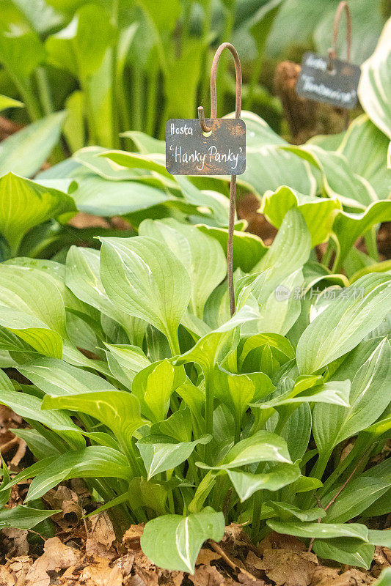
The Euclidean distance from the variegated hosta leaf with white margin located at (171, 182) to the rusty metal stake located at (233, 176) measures 27.5 centimetres.
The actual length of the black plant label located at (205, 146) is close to 7.7 centimetres.
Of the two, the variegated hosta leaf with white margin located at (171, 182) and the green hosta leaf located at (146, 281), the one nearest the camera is the green hosta leaf.
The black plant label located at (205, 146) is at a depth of 78.8 centimetres.
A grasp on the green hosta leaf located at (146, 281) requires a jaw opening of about 7.5 centimetres.
